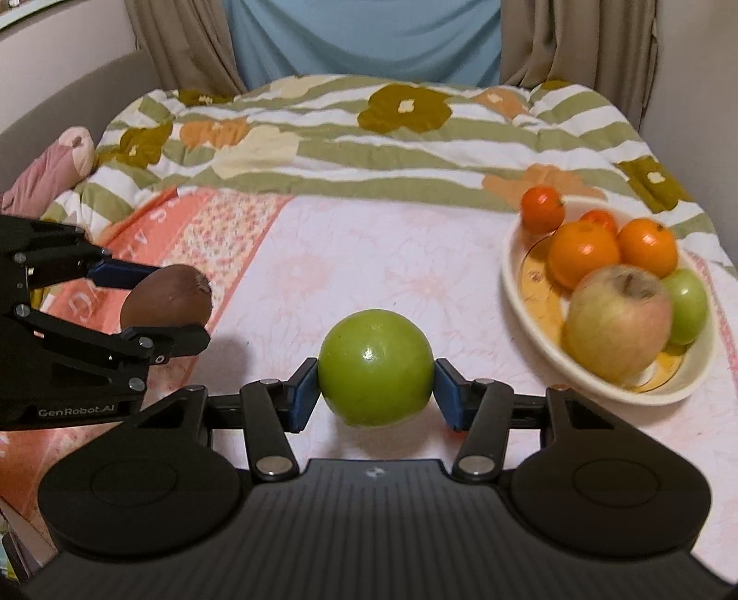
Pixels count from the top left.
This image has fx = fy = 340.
further back: the floral green-striped quilt at 369,137 or the spot at 318,210 = the floral green-striped quilt at 369,137
extra camera distance the pink patterned cloth at 369,268 compared to the kiwi at 166,297 = 11.6 cm
viewer distance to the yellow-red apple at 617,323 = 15.1 cm
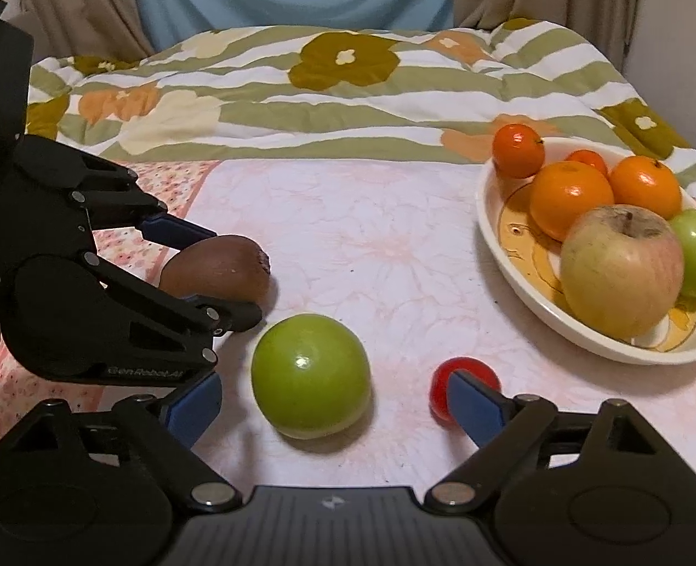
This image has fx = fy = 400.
further back: the cream bowl at 574,329 or the spot at 501,519 = the cream bowl at 574,329
viewer distance to the green apple at 310,375 = 15.6 cm
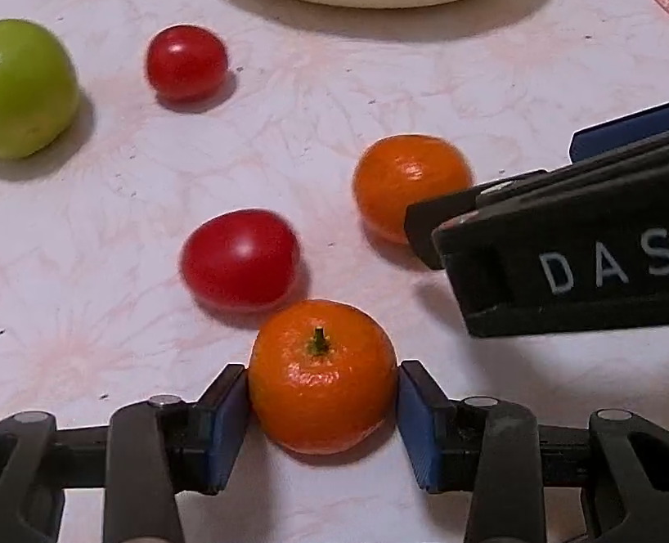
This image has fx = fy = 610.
further back: the pale floral tablecloth at 9,294 or the round orange mandarin at 321,376 = the pale floral tablecloth
viewer distance to the spot at 38,329 = 18.0 cm
